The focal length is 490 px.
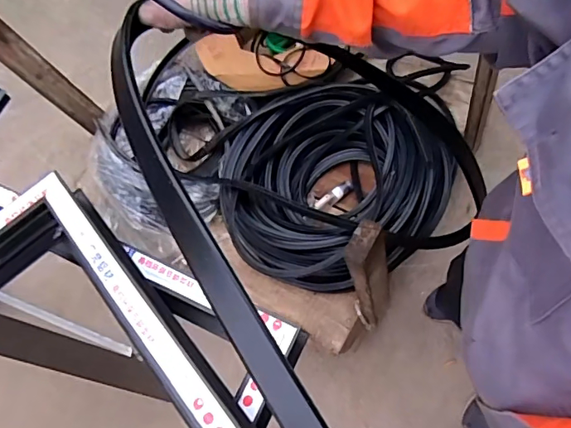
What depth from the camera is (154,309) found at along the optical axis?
25.27 inches

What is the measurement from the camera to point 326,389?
1.294 meters

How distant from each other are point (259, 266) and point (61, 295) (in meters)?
0.962

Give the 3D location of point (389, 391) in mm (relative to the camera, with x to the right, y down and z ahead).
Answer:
(277, 469, 1287)

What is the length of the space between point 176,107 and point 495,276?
3.988 feet

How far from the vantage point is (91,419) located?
1.480m

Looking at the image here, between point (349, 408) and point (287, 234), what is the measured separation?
490 millimetres

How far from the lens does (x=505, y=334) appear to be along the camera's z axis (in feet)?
1.226

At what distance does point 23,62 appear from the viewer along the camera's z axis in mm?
1252

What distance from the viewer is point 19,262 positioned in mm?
806

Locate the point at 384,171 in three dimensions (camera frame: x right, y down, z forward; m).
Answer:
(0.254, -0.107, 1.223)

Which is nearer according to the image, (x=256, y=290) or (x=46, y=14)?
(x=256, y=290)

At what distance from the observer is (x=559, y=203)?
0.796 feet

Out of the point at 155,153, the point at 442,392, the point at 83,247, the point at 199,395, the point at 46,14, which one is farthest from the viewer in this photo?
the point at 46,14

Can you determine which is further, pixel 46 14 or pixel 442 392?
pixel 46 14

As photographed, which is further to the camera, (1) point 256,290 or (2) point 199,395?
(1) point 256,290

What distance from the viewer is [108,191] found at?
4.408ft

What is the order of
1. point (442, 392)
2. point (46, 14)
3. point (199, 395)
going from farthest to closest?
point (46, 14) → point (442, 392) → point (199, 395)

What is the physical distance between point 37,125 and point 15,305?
0.968 meters

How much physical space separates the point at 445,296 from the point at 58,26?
6.675 ft

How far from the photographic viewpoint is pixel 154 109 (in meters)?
1.442

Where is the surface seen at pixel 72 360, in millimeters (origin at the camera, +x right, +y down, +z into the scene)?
(-479, 334, 1200)

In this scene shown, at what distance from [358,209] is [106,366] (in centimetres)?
70.8
